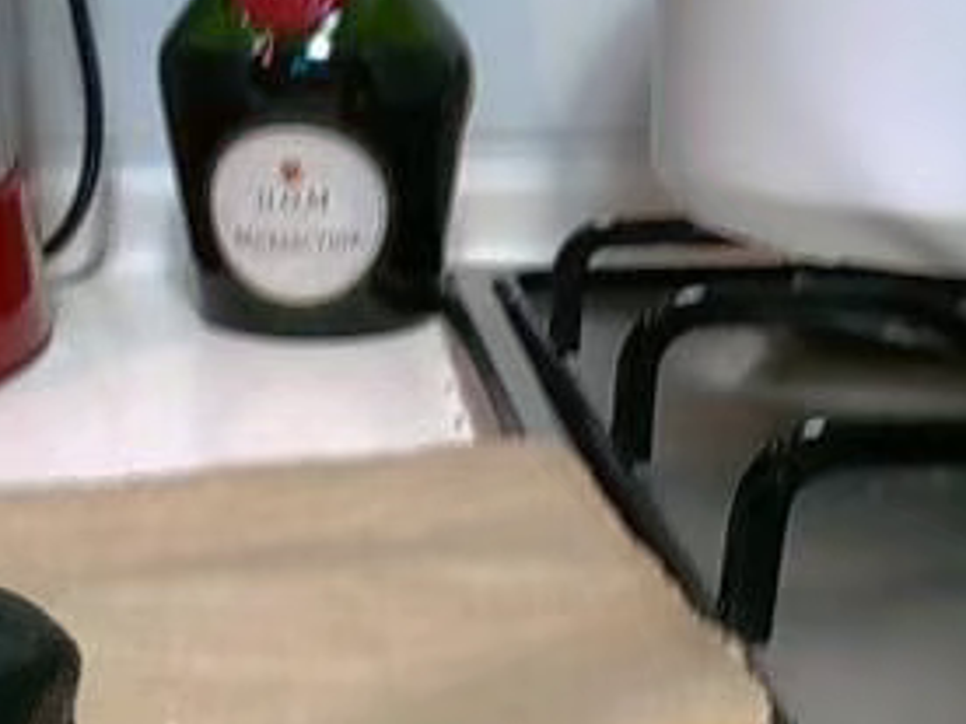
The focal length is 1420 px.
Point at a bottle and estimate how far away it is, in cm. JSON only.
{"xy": [316, 71], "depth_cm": 43.1}
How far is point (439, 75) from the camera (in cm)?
44.5
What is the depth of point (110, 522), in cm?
31.0
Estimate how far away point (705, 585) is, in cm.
25.1
